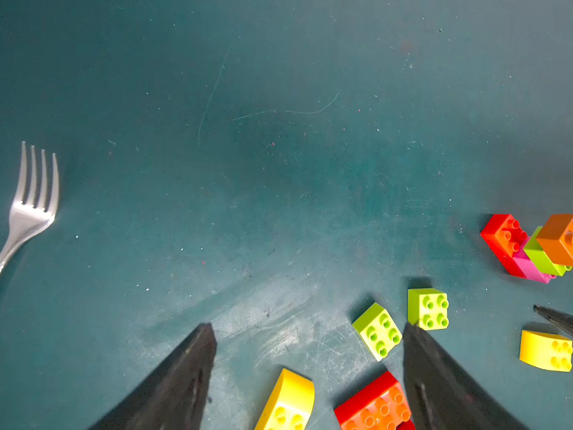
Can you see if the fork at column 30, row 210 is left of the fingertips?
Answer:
yep
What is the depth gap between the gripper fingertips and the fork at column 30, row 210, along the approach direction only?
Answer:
0.095 m
